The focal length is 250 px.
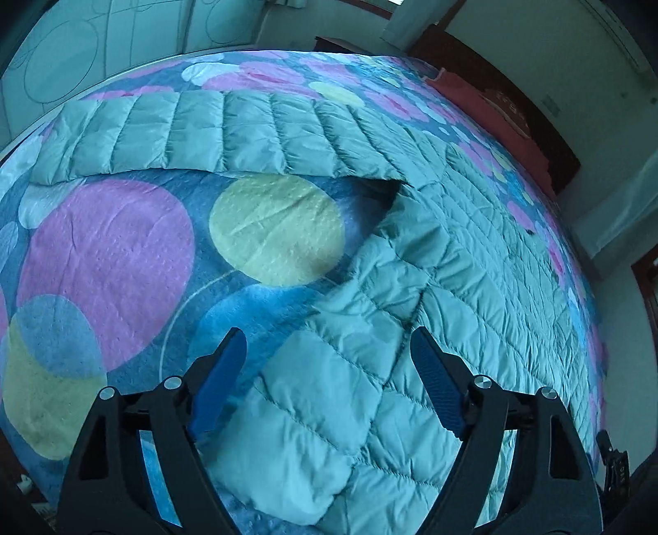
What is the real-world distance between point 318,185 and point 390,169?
2.76 inches

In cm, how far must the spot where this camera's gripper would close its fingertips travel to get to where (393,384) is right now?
5.8

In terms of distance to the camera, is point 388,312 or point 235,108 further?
point 235,108

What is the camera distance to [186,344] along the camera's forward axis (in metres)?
0.120

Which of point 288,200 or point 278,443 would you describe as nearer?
point 278,443

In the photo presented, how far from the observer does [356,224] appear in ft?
0.712

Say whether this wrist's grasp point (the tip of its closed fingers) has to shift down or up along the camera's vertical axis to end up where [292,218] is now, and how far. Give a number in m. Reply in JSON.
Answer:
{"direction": "up", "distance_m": 0.071}

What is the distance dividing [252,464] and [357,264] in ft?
0.458

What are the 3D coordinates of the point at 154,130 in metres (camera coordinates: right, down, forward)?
(-0.157, -0.120, 0.162)

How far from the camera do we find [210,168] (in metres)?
0.171

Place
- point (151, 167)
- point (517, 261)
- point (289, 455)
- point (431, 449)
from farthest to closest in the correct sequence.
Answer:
1. point (517, 261)
2. point (151, 167)
3. point (431, 449)
4. point (289, 455)

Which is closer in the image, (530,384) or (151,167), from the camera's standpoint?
(151,167)

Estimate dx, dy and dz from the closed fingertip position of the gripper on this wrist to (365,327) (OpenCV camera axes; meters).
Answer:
(0.024, 0.005, 0.028)

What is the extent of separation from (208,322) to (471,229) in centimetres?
29.3

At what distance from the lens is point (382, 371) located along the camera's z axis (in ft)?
0.473

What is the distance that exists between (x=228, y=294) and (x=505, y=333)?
0.852 ft

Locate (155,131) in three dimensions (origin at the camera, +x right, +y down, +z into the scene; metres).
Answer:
(-0.155, -0.119, 0.162)

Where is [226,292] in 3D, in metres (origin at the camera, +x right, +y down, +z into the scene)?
(-0.063, 0.016, 0.145)

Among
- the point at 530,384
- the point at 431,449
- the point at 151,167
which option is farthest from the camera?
the point at 530,384

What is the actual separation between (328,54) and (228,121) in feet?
1.983

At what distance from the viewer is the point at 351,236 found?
0.208m

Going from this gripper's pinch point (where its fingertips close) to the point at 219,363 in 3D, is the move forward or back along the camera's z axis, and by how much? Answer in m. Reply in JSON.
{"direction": "back", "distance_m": 0.045}

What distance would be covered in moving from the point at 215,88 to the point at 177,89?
5.0 cm

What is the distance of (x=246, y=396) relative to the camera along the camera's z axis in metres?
0.101

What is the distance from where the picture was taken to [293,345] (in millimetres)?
127

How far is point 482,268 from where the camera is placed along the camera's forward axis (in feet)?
0.723

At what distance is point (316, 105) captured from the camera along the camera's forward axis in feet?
0.871
